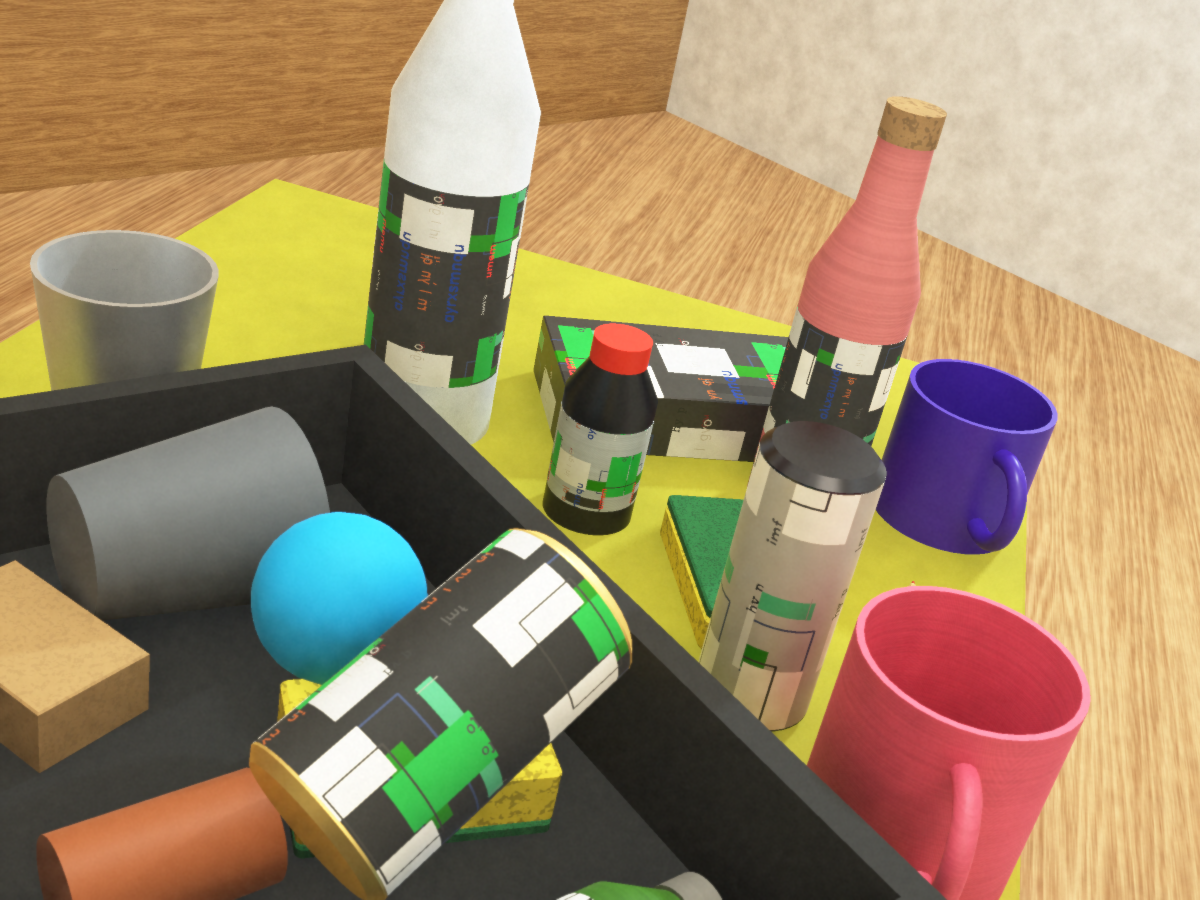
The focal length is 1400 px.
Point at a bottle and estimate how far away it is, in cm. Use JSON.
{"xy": [602, 434], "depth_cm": 69.8}
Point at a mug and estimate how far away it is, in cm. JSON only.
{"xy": [941, 756], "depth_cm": 49.8}
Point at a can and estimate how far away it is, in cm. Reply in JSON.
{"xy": [791, 566], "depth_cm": 57.0}
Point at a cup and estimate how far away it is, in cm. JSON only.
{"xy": [182, 516], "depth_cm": 55.9}
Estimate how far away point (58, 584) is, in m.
0.613
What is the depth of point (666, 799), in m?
0.541
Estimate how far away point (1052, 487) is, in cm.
258.6
